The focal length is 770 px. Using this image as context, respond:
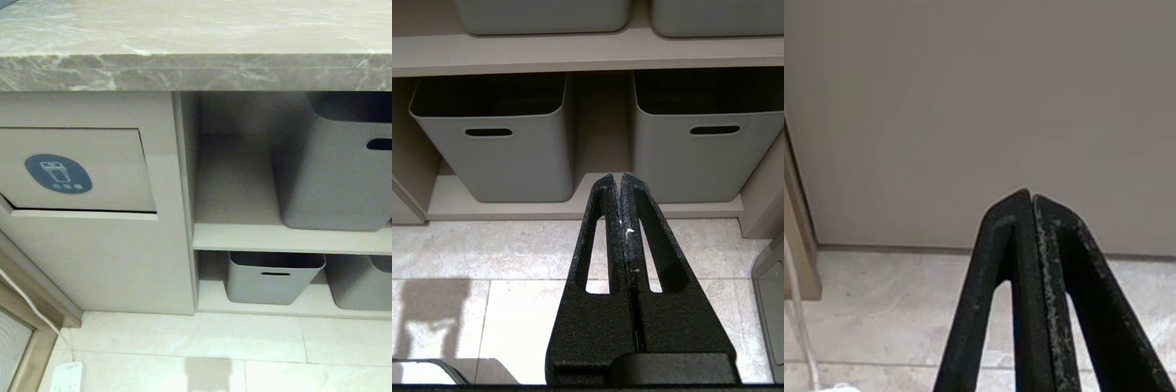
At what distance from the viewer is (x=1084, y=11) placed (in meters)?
0.546

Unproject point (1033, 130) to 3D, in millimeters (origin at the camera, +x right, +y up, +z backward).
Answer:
(44, 55, -658)

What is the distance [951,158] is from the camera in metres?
0.695

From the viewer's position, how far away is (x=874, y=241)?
824 millimetres

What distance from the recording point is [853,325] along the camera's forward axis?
31.63 inches

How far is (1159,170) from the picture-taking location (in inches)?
27.84

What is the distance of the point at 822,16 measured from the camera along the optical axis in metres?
0.547

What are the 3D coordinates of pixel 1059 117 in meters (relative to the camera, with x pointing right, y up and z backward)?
(0.065, 0.064, -0.645)

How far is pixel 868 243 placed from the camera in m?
0.830

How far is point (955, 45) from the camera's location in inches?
22.51

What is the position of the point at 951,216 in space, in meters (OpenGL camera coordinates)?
(-0.030, -0.021, -0.780)

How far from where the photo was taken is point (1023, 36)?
56.6cm
